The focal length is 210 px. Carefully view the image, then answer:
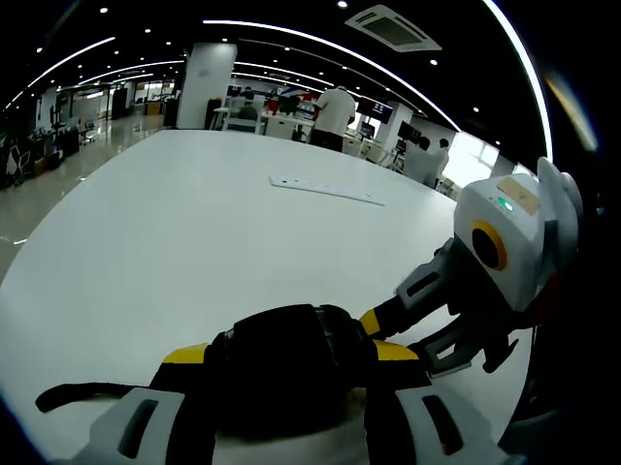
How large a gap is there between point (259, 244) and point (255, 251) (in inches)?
0.55

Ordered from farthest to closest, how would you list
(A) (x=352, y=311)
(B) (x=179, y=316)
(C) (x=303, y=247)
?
(C) (x=303, y=247) > (A) (x=352, y=311) > (B) (x=179, y=316)

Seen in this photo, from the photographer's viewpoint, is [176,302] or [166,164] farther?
[166,164]

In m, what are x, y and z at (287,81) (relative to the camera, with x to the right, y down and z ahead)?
(-0.364, -5.136, 4.941)

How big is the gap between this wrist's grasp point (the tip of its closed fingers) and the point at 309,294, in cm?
8.7

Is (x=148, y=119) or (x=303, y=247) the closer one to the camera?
(x=303, y=247)

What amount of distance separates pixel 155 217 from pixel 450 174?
20.590 ft

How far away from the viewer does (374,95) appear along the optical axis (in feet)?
16.115

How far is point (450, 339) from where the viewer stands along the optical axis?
4.05 inches

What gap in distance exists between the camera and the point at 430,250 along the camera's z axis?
1.216ft

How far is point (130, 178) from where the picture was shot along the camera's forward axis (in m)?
0.280

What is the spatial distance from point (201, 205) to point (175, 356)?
241 mm

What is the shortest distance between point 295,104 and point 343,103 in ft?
4.004

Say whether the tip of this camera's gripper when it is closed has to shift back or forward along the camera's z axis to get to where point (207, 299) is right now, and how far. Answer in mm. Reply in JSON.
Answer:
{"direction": "forward", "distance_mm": 48}

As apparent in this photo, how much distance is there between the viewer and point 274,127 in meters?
2.781

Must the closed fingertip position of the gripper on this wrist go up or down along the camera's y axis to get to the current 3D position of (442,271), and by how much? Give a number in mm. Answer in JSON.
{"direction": "up", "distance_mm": 38}

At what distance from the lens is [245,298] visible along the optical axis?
17.7 cm

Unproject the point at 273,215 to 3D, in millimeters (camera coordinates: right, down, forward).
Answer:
(-39, -44, 300)

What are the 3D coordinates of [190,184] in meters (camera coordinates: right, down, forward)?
(-0.190, -0.107, 0.314)

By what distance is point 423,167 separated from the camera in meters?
1.462

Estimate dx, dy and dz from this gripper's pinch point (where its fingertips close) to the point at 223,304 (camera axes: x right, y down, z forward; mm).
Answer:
(-69, -7, 49)

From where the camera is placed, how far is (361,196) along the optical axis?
0.488 metres

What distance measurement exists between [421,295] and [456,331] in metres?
0.041

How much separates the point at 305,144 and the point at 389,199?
516mm

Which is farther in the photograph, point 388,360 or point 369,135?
point 369,135

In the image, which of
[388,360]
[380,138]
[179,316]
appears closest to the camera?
[388,360]

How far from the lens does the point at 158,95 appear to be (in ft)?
10.855
